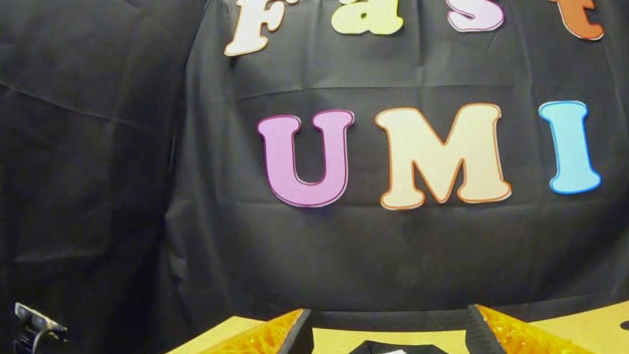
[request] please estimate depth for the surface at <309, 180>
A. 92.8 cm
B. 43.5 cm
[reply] A
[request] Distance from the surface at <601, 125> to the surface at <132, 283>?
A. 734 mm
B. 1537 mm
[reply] B
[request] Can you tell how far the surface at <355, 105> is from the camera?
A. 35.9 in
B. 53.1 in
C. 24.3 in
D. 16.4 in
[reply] A
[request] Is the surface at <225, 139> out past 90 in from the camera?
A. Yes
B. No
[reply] B
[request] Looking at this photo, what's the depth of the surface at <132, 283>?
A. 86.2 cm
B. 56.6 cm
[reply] A
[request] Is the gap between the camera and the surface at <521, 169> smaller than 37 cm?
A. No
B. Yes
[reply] A
